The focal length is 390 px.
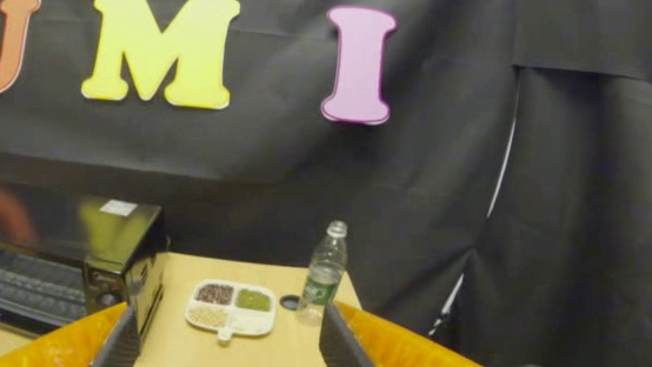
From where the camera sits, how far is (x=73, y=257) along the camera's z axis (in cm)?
36.4

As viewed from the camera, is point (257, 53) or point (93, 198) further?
point (257, 53)

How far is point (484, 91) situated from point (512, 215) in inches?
13.42

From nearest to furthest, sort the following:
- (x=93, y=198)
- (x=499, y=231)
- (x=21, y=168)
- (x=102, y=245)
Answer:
(x=102, y=245), (x=93, y=198), (x=21, y=168), (x=499, y=231)

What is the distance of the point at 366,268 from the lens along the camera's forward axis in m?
0.91

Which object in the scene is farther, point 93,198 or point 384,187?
point 384,187

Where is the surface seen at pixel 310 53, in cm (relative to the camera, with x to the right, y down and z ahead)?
(-2.3, -30.9, 75.5)

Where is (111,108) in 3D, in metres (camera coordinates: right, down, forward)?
(-0.456, -0.184, 0.701)

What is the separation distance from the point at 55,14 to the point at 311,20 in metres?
0.59

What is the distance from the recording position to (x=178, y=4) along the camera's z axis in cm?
67.3

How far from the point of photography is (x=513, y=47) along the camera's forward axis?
83.8 cm

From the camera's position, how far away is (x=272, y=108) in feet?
2.52

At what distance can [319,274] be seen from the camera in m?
0.61

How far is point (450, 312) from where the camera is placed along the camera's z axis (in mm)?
964

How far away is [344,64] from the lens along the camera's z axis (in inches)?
30.42

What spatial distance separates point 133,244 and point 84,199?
0.17 metres

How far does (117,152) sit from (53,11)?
16.68 inches

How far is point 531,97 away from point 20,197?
110.1 cm

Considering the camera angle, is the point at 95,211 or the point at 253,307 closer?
the point at 95,211

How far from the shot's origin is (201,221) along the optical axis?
2.622 feet

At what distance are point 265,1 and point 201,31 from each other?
0.16 metres

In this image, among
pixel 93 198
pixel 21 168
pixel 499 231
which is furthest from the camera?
pixel 499 231

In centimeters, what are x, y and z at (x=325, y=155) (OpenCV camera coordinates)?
(0.0, -6.7, 81.4)
